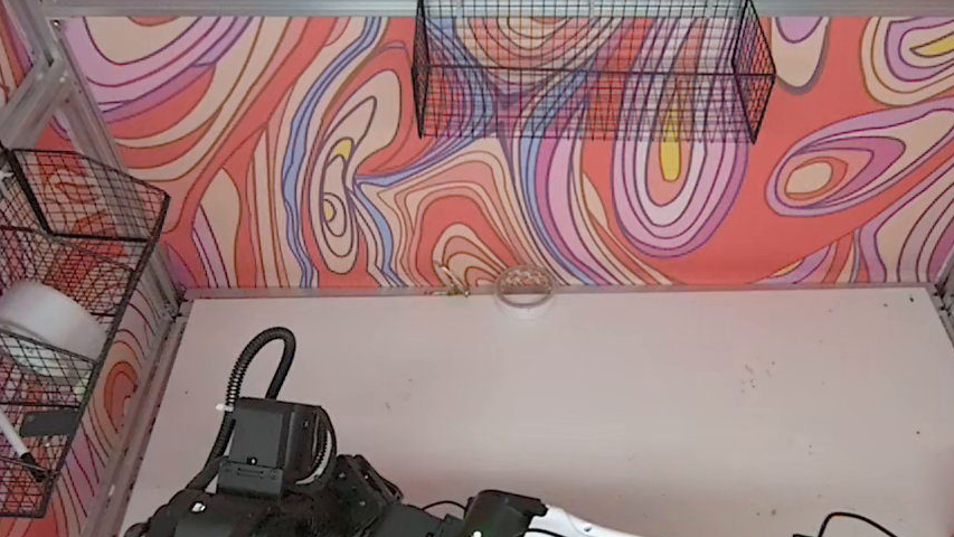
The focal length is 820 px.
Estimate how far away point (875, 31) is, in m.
0.971
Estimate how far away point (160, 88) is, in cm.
100.8
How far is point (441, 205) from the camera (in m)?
1.148
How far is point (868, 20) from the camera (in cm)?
96.0
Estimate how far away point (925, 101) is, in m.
1.030
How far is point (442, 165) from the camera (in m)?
1.104
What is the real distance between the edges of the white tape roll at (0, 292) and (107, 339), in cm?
10.8
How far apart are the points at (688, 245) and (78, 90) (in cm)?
82.2
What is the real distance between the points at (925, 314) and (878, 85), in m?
0.365
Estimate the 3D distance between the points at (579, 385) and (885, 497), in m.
0.411
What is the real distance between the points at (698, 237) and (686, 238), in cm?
1.8
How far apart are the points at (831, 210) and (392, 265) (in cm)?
63.8
